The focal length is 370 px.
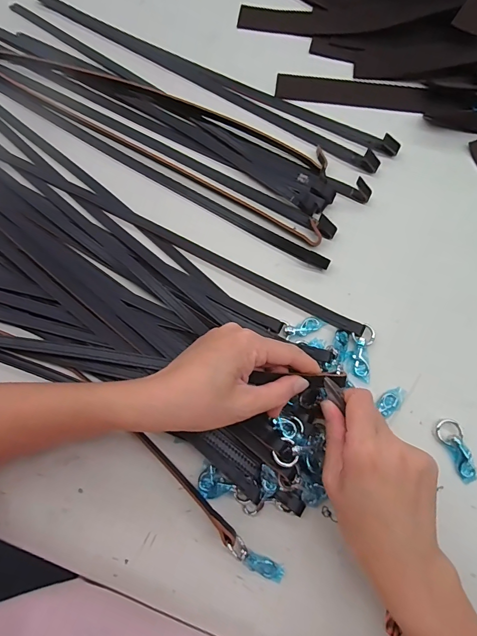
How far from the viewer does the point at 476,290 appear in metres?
0.377

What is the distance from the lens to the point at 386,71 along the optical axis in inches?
17.06

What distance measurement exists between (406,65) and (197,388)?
44.7cm

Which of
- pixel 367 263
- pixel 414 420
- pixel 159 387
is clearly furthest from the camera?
pixel 367 263

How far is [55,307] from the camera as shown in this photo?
352 millimetres

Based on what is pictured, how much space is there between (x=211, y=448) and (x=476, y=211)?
37.1cm

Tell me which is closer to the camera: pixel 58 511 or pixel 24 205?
pixel 58 511

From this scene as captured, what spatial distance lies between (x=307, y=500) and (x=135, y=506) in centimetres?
15.0

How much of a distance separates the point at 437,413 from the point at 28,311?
0.403 m

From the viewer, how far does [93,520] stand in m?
0.322

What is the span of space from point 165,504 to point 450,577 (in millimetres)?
222

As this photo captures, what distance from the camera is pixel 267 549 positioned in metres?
0.313

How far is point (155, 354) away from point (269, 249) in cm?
15.8

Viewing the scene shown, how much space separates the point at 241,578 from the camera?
12.16 inches

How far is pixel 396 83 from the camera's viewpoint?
17.10 inches

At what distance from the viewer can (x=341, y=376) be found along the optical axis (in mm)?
305

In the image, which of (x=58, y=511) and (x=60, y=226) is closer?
(x=58, y=511)

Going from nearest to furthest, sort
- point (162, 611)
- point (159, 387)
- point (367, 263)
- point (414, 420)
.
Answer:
1. point (159, 387)
2. point (162, 611)
3. point (414, 420)
4. point (367, 263)

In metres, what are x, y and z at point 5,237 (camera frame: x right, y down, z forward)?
(-0.239, -0.083, 0.372)

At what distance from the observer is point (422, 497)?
0.260 meters

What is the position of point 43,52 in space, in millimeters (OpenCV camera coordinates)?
(-244, -332, 451)

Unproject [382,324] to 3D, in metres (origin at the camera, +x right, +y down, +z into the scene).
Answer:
(0.143, 0.006, 0.364)

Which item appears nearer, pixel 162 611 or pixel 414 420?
pixel 162 611
